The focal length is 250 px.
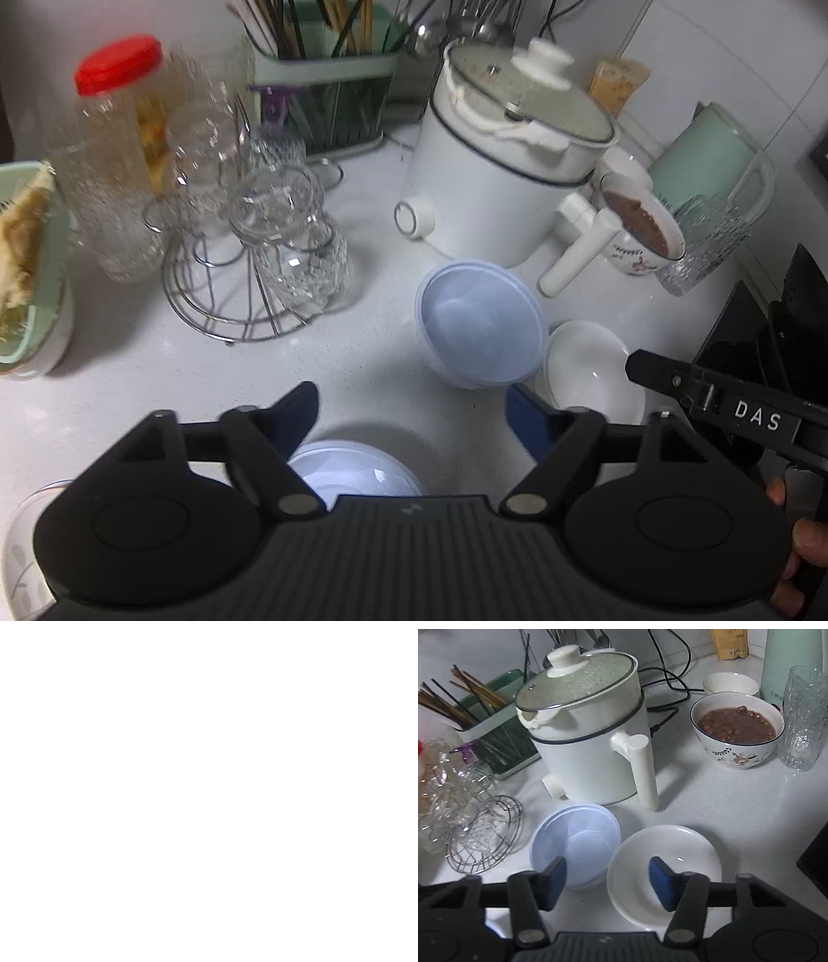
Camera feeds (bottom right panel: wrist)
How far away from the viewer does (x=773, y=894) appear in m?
0.074

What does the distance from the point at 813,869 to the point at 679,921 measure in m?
0.290

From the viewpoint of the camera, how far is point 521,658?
1.508ft

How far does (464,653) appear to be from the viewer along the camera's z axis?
387mm

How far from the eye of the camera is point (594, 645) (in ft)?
1.438

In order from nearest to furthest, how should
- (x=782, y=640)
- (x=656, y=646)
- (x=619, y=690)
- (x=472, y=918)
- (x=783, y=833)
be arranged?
(x=472, y=918) < (x=619, y=690) < (x=783, y=833) < (x=782, y=640) < (x=656, y=646)

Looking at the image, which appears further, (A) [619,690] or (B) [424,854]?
(B) [424,854]

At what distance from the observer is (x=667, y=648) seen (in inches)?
24.50

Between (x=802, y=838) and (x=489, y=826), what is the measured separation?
430 millimetres

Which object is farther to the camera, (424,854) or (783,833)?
(424,854)

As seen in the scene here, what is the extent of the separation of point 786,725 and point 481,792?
48.9cm

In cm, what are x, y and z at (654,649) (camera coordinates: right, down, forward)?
(8.9, -39.1, 60.5)

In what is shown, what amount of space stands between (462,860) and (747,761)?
490 millimetres

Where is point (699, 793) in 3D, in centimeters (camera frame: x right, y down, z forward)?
(11.3, -0.3, 36.9)

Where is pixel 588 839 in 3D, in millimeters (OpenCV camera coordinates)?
(-48, 63, 357)

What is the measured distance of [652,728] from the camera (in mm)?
457

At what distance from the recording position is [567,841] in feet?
1.182

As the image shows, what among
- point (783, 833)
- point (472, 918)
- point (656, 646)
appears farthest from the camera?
point (656, 646)

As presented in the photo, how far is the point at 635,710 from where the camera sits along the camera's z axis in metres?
0.306

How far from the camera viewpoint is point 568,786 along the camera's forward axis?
37.0 centimetres

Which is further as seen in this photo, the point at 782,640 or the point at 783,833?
the point at 782,640

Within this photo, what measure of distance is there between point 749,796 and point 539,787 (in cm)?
35.7

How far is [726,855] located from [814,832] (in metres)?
0.141
